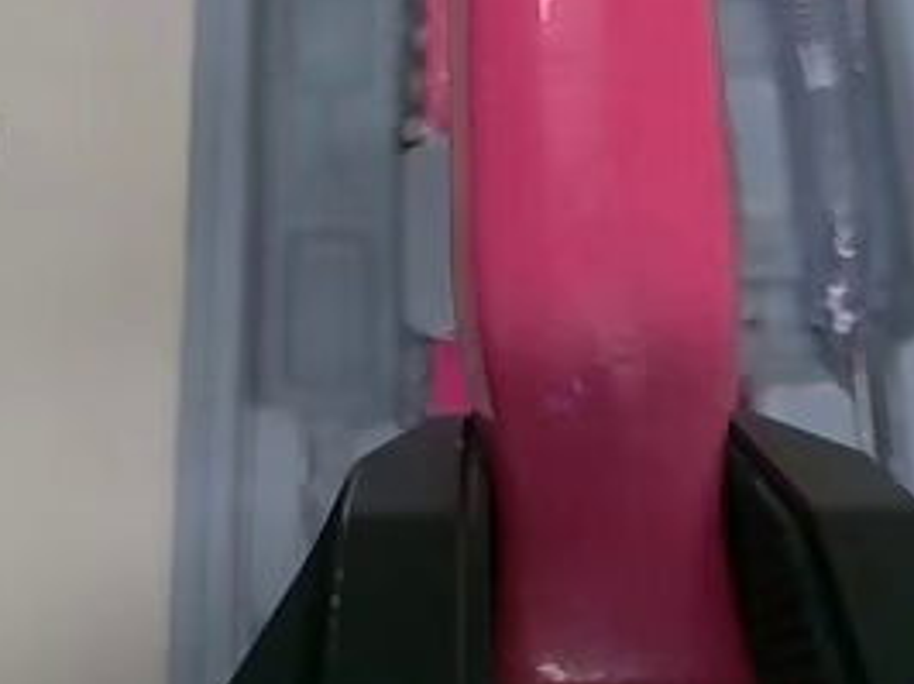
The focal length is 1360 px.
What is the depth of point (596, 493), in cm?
8.7
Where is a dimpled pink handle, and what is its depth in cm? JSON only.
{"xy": [592, 197], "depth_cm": 9.3}
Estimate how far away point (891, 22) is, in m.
0.217
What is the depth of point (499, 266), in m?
0.093
